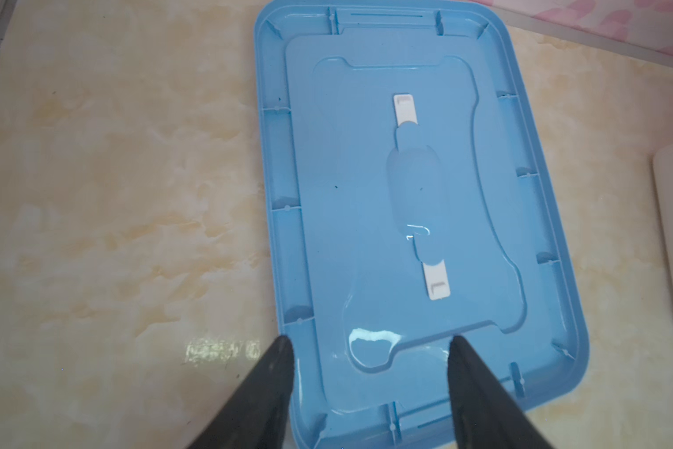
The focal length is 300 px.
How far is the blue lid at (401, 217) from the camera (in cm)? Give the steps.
True span ≈ 25.1 cm
Opposite edges: (269, 231), (555, 201)
Apparent span = √((555 − 269)² + (231 − 201)²) = 288 px
Distance = focal length × true span ÷ apparent span = 300 × 25.1 ÷ 288 = 26.1 cm
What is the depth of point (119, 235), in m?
0.203
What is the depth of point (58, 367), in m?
0.181
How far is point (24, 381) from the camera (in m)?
0.176
